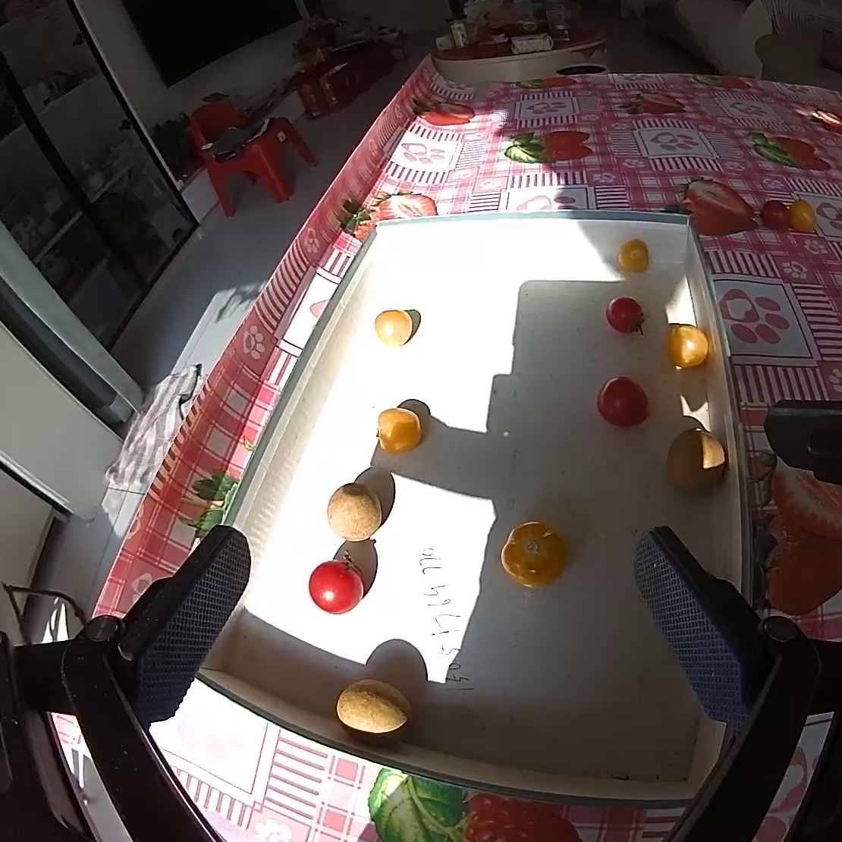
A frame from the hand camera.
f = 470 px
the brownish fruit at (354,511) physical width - 2.4 centimetres.
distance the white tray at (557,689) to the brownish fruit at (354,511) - 10.8 centimetres.
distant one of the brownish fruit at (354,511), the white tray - The brownish fruit.
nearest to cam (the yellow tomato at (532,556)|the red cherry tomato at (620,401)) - The yellow tomato.
